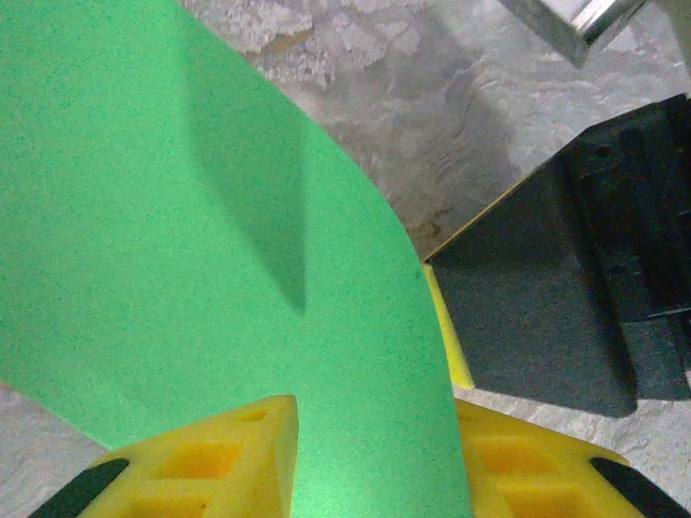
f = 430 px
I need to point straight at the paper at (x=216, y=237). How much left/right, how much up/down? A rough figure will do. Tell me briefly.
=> Move the gripper 4 centimeters to the left and 3 centimeters up.
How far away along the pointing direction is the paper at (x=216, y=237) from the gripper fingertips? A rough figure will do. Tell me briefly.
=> 3 centimeters.
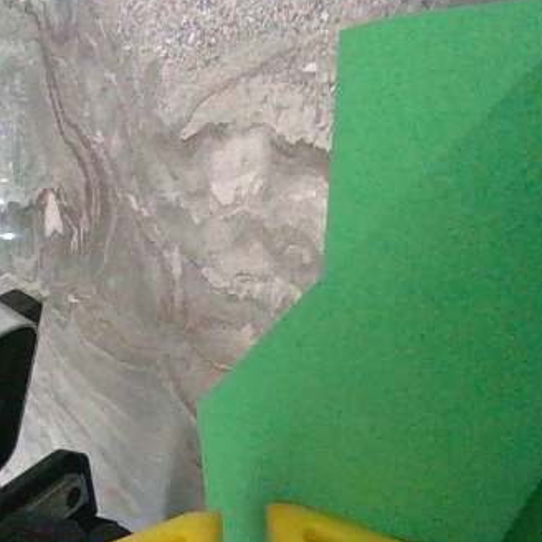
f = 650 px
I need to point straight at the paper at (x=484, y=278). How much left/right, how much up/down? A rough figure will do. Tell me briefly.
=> Move the gripper 3 centimeters to the right and 4 centimeters up.
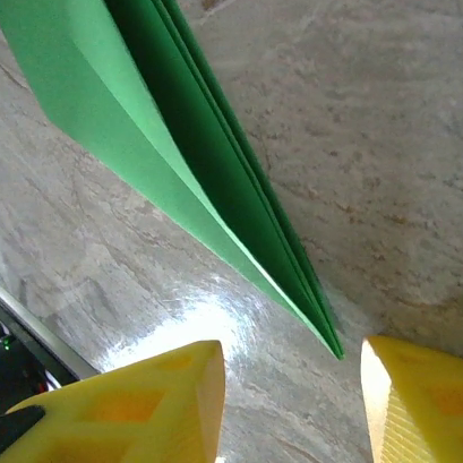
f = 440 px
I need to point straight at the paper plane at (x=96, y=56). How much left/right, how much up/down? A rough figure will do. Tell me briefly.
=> Move the gripper 5 centimeters to the left and 5 centimeters up.
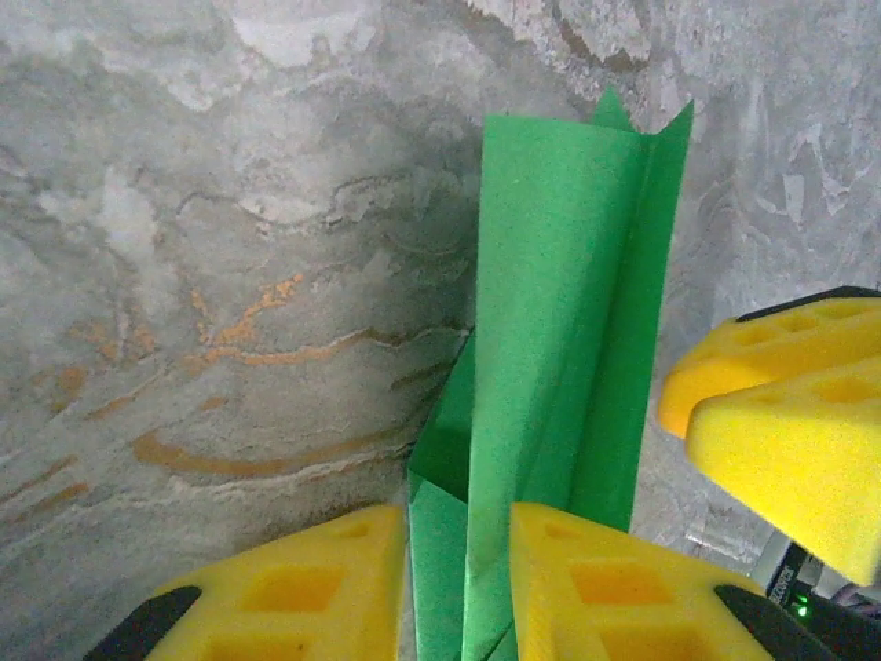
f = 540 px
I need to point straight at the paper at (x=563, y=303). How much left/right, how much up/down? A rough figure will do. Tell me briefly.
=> Move the gripper 2 centimeters to the right and 4 centimeters up.
